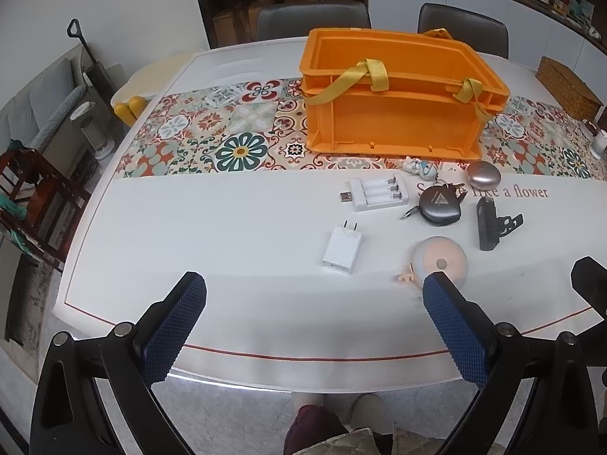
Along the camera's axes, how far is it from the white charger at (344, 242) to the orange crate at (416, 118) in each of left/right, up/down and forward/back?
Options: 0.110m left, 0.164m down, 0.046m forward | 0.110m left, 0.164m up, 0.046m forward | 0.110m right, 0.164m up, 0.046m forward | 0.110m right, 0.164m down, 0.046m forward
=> 0.110m right, 0.164m up, 0.046m forward
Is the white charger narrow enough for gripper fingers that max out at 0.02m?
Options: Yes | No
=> No
